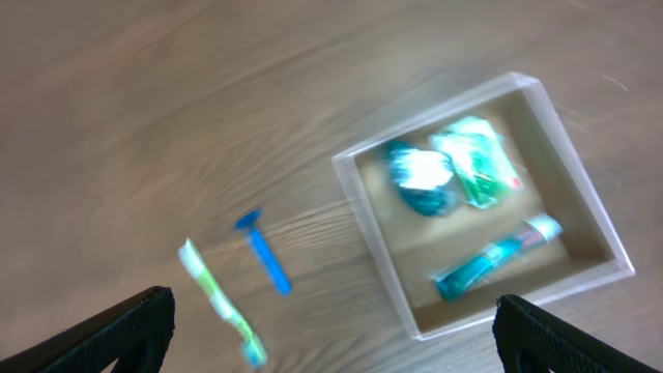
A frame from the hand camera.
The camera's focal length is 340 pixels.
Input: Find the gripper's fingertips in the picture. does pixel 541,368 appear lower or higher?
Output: Pixel 541,368 is lower in the picture.
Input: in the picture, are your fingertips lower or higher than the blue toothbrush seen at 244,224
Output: The fingertips are lower in the picture.
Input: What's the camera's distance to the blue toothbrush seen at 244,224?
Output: Looks like 451 mm.
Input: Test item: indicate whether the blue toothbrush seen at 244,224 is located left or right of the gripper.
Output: I'm going with left.
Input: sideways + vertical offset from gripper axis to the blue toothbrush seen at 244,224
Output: Shift 117 mm to the left and 171 mm down.
